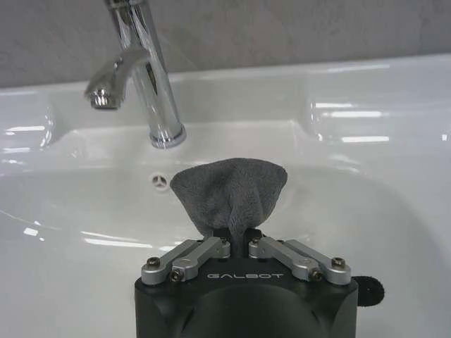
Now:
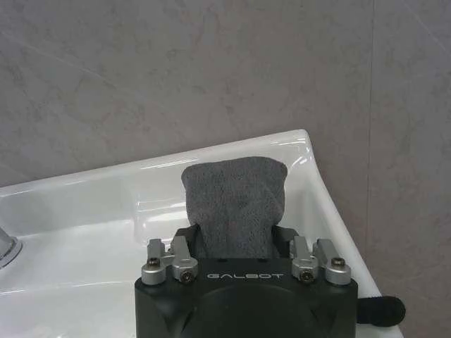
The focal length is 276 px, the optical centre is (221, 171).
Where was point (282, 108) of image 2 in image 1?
out of view
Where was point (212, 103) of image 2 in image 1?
[412, 12]
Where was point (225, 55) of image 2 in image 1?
out of view
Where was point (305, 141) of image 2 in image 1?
out of view
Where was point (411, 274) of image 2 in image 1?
out of view
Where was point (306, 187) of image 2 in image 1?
out of view
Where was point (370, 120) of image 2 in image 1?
out of view
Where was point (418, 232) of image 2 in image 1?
out of view
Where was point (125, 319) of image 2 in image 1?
[317, 193]
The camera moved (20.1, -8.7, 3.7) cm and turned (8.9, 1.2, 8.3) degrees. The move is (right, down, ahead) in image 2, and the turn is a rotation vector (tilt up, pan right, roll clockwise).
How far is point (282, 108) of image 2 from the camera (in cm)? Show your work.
In image 1: out of view, so can't triangulate
Estimated depth ≈ 31.3 cm
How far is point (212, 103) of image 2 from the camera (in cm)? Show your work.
In image 1: (412, 12)
Lens distortion: small
Without the rotation = (412, 12) rotated by (-8.9, -1.2, -8.3) degrees = (370, 44)
Shift in x = 370 - 212 = 158 px
Pixels from centre = 370 - 221 = 149 px
Depth = (focal length × move right - pixels from centre × move ahead) / shift = (276 × 20.1 - 149 × 3.7) / 158 = (5547.6 - 551.3) / 158 = 4996.3 / 158 = 31.6 cm
